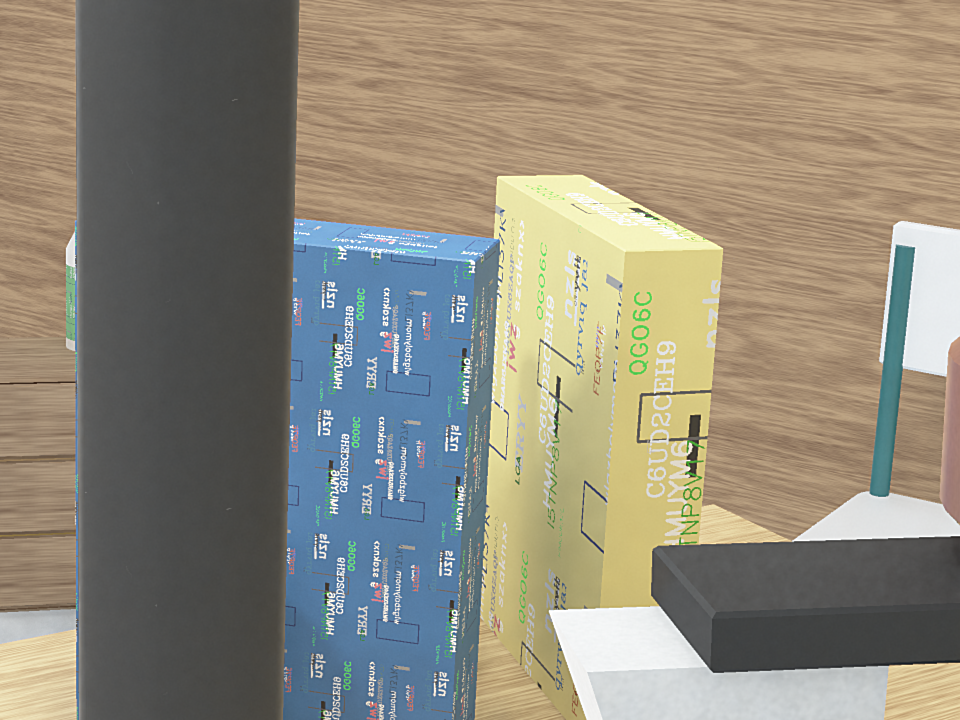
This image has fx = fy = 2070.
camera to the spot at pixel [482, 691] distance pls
The depth is 1.2 metres.
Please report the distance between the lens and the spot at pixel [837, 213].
The spot at pixel [837, 213] sits about 3.1 metres away.
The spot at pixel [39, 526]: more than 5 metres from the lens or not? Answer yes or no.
No
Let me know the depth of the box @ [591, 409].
1.1 metres or so.
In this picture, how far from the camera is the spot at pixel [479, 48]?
I'd say 3.4 metres.
